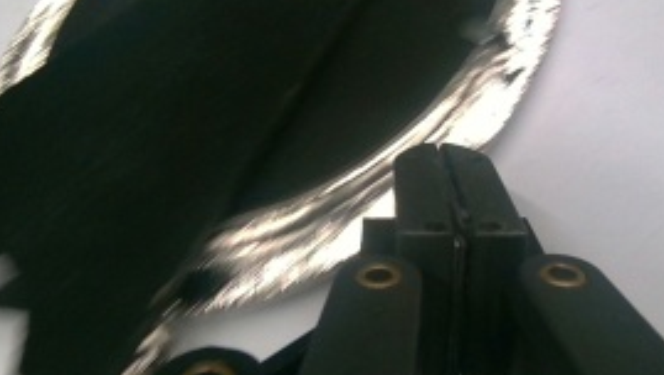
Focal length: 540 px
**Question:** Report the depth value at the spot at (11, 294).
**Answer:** Roughly 0.100 metres.

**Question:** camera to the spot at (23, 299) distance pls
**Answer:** The spot at (23, 299) sits about 0.100 metres away.

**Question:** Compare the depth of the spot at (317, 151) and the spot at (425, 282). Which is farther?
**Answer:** That would be the spot at (317, 151).

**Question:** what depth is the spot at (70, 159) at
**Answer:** Roughly 0.114 metres from the viewpoint.

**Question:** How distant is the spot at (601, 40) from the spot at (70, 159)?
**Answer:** Around 0.127 metres, point to point.

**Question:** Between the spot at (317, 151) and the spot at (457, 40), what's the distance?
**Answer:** Around 0.042 metres, point to point.

